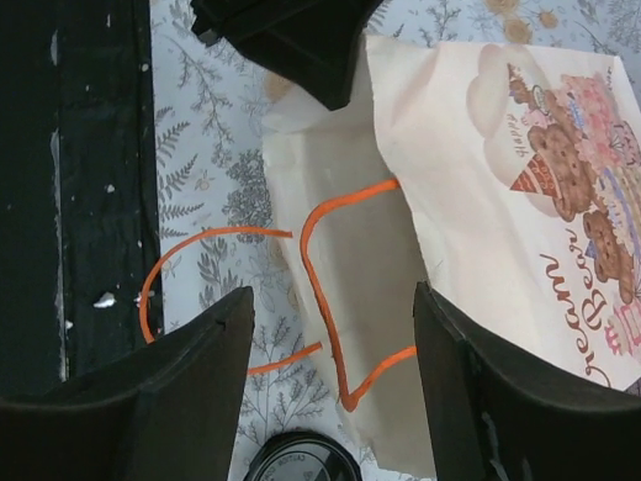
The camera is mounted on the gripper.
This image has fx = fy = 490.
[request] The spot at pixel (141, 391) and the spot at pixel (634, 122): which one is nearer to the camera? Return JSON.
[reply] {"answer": "spot at pixel (141, 391)"}
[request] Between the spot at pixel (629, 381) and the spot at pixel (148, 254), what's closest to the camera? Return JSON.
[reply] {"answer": "spot at pixel (629, 381)"}
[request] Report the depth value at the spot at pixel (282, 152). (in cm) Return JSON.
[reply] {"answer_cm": 30.6}
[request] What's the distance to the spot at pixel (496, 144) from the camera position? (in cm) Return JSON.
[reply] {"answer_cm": 25.4}
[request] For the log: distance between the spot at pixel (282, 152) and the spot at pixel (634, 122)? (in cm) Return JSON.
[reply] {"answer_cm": 26.6}
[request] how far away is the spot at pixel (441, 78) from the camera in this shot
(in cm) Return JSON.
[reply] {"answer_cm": 24.4}
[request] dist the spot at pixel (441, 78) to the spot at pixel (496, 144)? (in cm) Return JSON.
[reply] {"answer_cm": 4.6}
